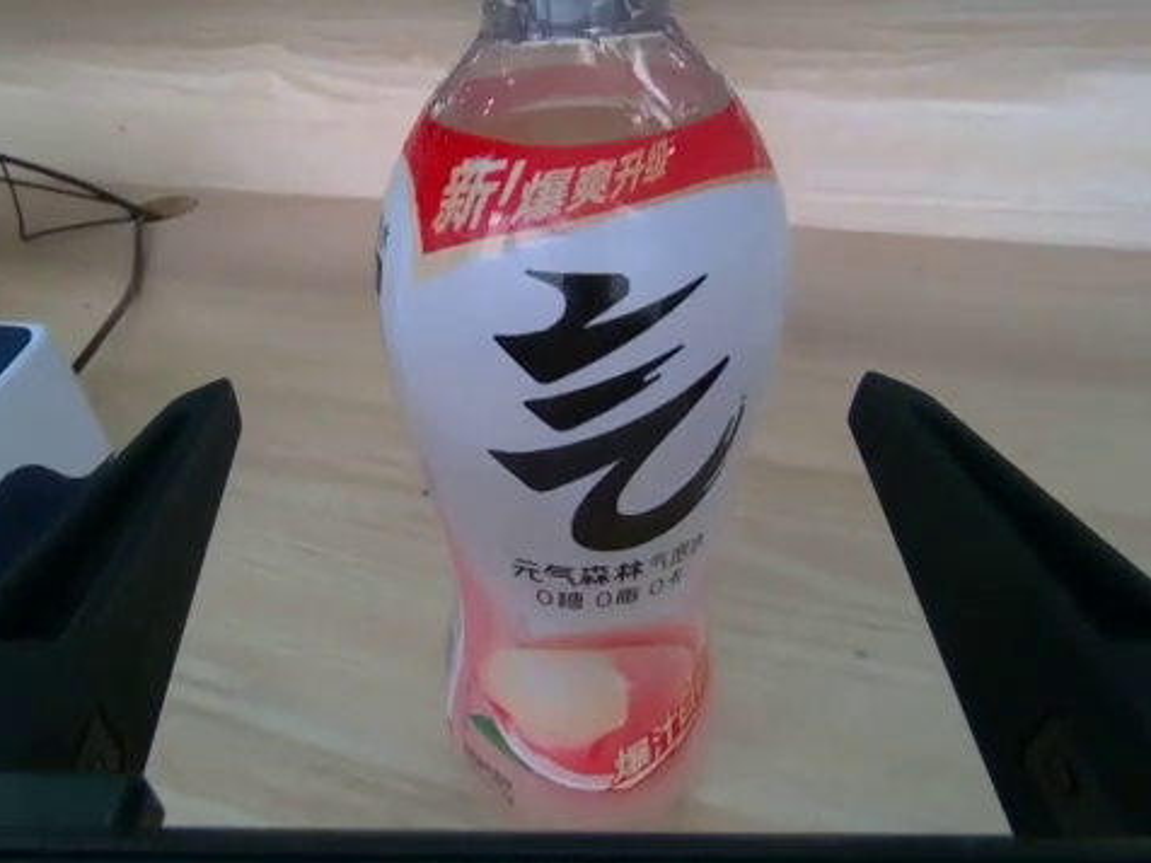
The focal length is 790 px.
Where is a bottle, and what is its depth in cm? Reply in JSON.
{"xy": [583, 484], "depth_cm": 11.6}
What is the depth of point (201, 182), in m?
0.573
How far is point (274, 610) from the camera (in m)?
0.255
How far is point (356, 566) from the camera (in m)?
0.266
